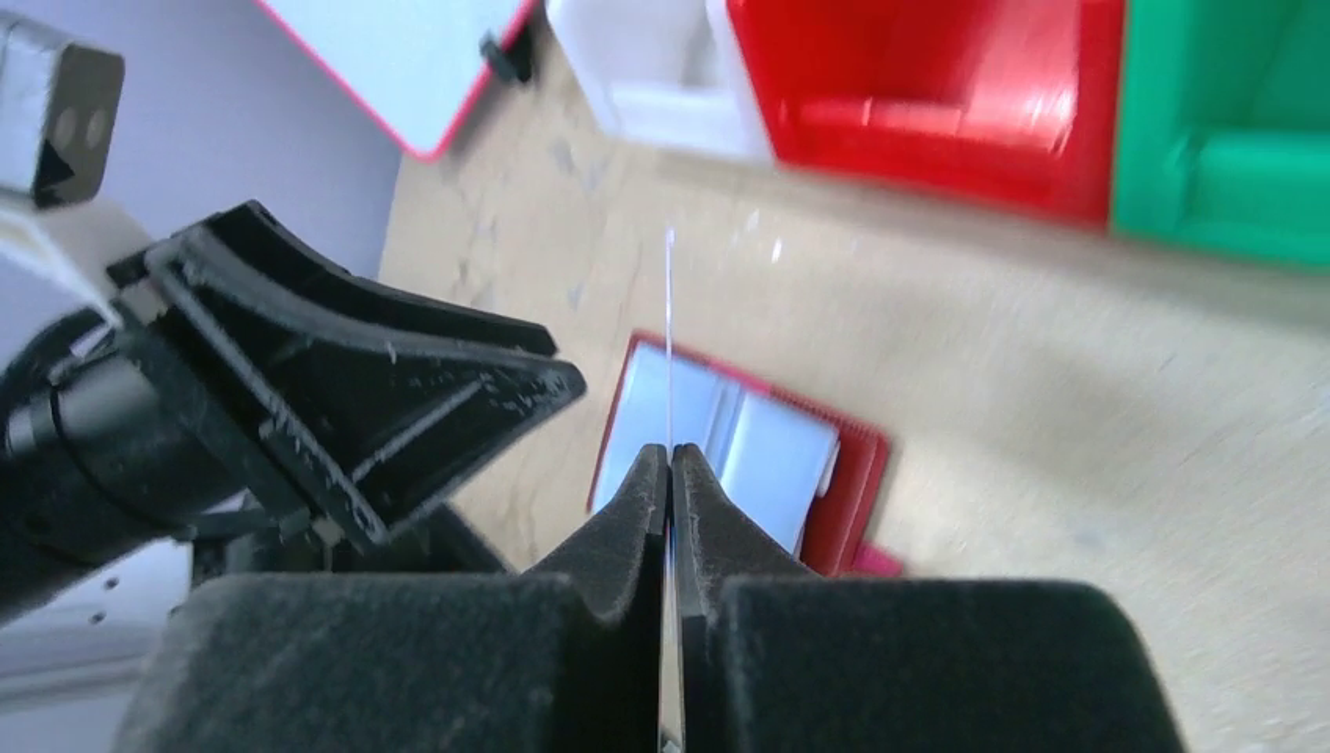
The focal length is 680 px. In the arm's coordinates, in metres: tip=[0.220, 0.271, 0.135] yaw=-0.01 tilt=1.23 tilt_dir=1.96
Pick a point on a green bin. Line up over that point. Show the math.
Green bin: pixel (1220, 176)
Going straight down, the gripper lands at: (947, 471)
Error right in the picture ≈ 0.090 m
Error up in the picture ≈ 0.061 m
Picture right, in the arm's axes = (cos(yaw), sin(yaw)) = (cos(-0.01), sin(-0.01)) = (1.000, -0.010)
Picture up, in the arm's axes = (-sin(yaw), cos(yaw)) = (0.010, 1.000)
Move = error right × picture right + error up × picture up = 0.090 × (1.000, -0.010) + 0.061 × (0.010, 1.000) = (0.091, 0.060) m
Goal = tip + move = (0.220, 0.271) + (0.091, 0.060) = (0.311, 0.331) m
Length of the move = √(0.091² + 0.060²) = 0.109 m
Lined up before moving (within 0.02 m)? 0.109 ≥ 0.02, so no
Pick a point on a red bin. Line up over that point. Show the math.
Red bin: pixel (940, 94)
Going straight down, the gripper lands at: (947, 471)
Error right in the picture ≈ 0.010 m
Error up in the picture ≈ 0.134 m
Picture right, in the arm's axes = (cos(yaw), sin(yaw)) = (cos(-0.01), sin(-0.01)) = (1.000, -0.010)
Picture up, in the arm's axes = (-sin(yaw), cos(yaw)) = (0.010, 1.000)
Move = error right × picture right + error up × picture up = 0.010 × (1.000, -0.010) + 0.134 × (0.010, 1.000) = (0.011, 0.134) m
Goal = tip + move = (0.220, 0.271) + (0.011, 0.134) = (0.231, 0.405) m
Length of the move = √(0.011² + 0.134²) = 0.134 m
Lined up before moving (within 0.02 m)? 0.134 ≥ 0.02, so no
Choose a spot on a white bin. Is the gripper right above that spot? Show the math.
White bin: pixel (648, 47)
Going straight down, the gripper lands at: (947, 471)
Error right in the picture ≈ -0.119 m
Error up in the picture ≈ 0.207 m
Picture right, in the arm's axes = (cos(yaw), sin(yaw)) = (cos(-0.01), sin(-0.01)) = (1.000, -0.010)
Picture up, in the arm's axes = (-sin(yaw), cos(yaw)) = (0.010, 1.000)
Move = error right × picture right + error up × picture up = -0.119 × (1.000, -0.010) + 0.207 × (0.010, 1.000) = (-0.117, 0.208) m
Goal = tip + move = (0.220, 0.271) + (-0.117, 0.208) = (0.103, 0.479) m
Length of the move = √((-0.117)² + 0.208²) = 0.239 m
Lined up (within 0.02 m)? 0.239 ≥ 0.02, so no
